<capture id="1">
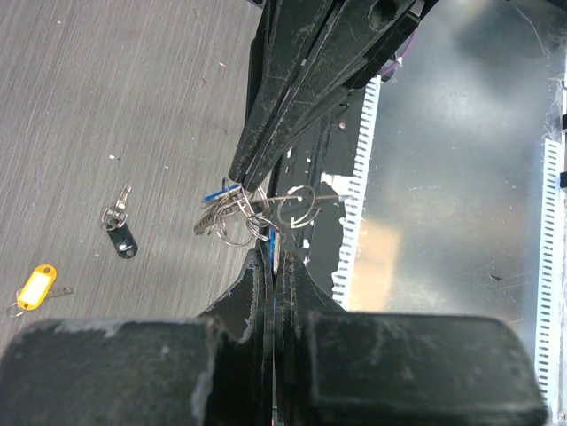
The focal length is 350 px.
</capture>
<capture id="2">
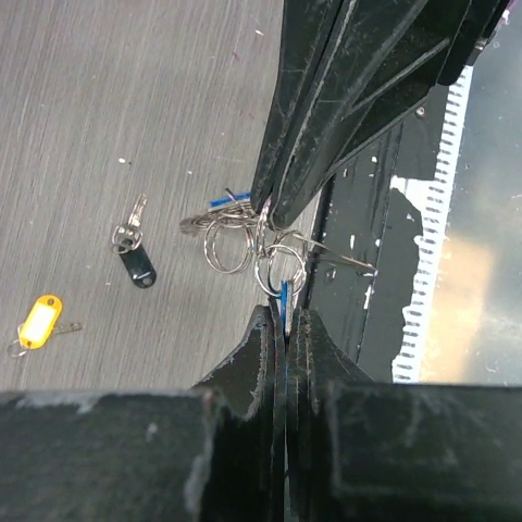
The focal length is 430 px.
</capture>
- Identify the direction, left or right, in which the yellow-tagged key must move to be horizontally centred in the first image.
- right
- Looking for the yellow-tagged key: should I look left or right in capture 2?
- left
